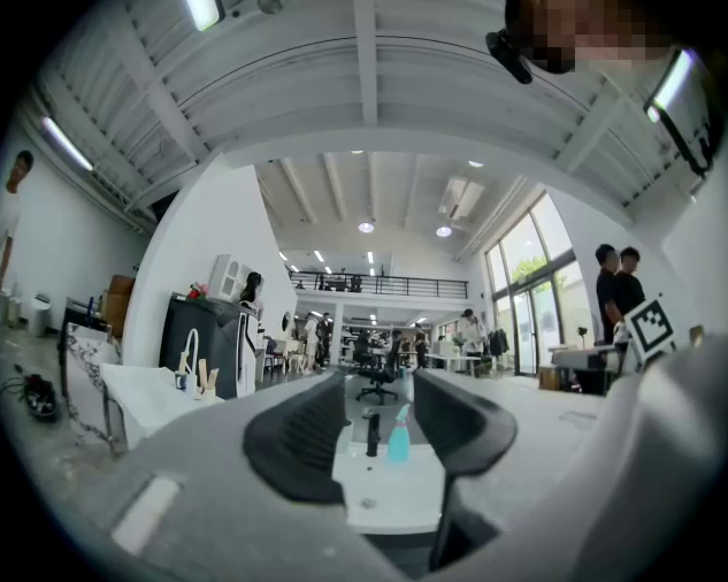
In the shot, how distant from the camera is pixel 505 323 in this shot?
4335mm

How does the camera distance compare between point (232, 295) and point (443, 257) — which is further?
point (443, 257)

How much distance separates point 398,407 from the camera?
2059mm

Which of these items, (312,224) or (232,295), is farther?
(312,224)

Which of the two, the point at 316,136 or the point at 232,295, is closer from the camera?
the point at 316,136

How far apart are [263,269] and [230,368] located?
249.7 centimetres

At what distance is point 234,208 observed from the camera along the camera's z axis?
7.181 ft

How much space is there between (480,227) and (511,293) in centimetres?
230.6

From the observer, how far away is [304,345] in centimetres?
414.7

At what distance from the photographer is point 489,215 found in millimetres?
4167

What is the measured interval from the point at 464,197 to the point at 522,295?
10.435 feet

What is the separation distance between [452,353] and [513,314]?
10.568 ft

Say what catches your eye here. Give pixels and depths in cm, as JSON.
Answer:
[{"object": "bottle", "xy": [398, 436], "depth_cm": 49.7}]

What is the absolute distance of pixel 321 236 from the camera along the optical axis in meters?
7.017

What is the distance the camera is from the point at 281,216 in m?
6.594

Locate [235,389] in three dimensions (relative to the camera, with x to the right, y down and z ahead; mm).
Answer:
(-988, 754, 1063)

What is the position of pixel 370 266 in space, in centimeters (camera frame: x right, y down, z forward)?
(31.7, -113.7, 788.3)

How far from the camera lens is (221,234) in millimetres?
2049
